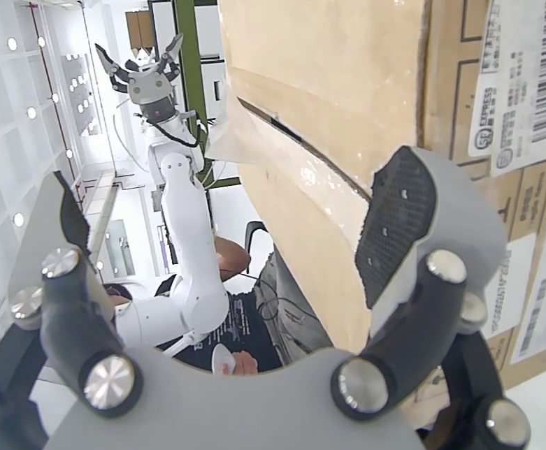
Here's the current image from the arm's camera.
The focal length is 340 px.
[INFO] farther item, the surface at (523, 268) vs the surface at (333, 395): surface at (523, 268)
[INFO] farther item, the surface at (133, 18) vs the box at pixel (345, 29): surface at (133, 18)
[INFO] farther item, the surface at (88, 171) vs the surface at (89, 38): surface at (88, 171)
[INFO] farther item, the surface at (393, 186) vs the surface at (65, 15): surface at (65, 15)
[INFO] measured distance the surface at (88, 171) to the box at pixel (345, 29) (mm): 7644
